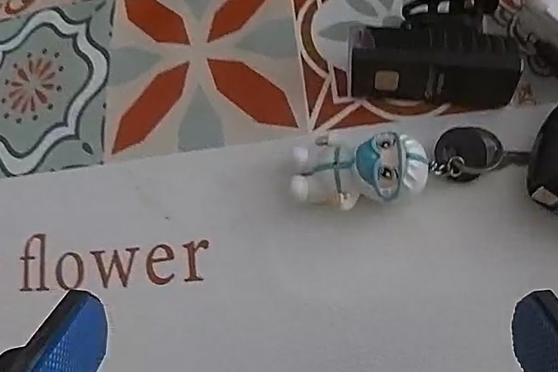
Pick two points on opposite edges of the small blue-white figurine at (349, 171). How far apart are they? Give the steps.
Real size: about 5.0 cm
Edge pixels: (296, 174), (428, 167)
Apparent size = sqrt((428 - 296)^2 + (174 - 167)^2) = 132 px
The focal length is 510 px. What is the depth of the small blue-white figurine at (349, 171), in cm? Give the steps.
Distance from the camera = focal length * real size / apparent size = 510 * 5.0 / 132 = 19.3 cm
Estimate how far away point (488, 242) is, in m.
0.190
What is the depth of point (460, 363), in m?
0.174
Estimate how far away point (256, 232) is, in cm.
19.9
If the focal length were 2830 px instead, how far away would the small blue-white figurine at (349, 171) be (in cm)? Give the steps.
Distance from the camera = focal length * real size / apparent size = 2830 * 5.0 / 132 = 107.2 cm
